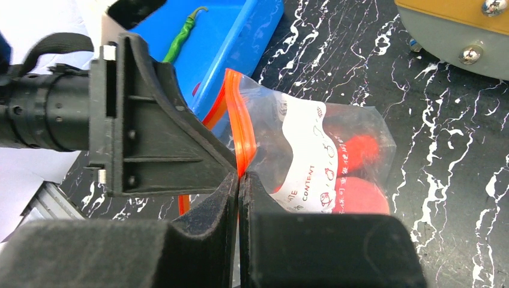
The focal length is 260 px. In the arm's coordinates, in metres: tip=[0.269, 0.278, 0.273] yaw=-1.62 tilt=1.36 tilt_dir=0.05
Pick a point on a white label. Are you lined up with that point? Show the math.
White label: pixel (306, 193)
Where the gripper would land if lowered straight down: (320, 232)
Gap right in the image ≈ 0.026 m (measured in the arm's xy plane; from this camera angle, the point appears left of the landing spot)
Gap up in the image ≈ -0.001 m
Image right, in the arm's axes = (cos(yaw), sin(yaw)) = (cos(-1.62), sin(-1.62)) = (-0.049, -0.999)
Image up, in the arm's axes = (-sin(yaw), cos(yaw)) = (0.999, -0.049)
Move = gap right × image right + gap up × image up = 0.026 × (-0.049, -0.999) + (-0.001) × (0.999, -0.049) = (-0.002, -0.026) m
Target = tip + move = (0.269, 0.278) + (-0.002, -0.026) = (0.267, 0.252) m
Length of the move = √((-0.002)² + (-0.026)²) = 0.026 m
Lined up (within 0.02 m)? 0.026 ≥ 0.02, so no
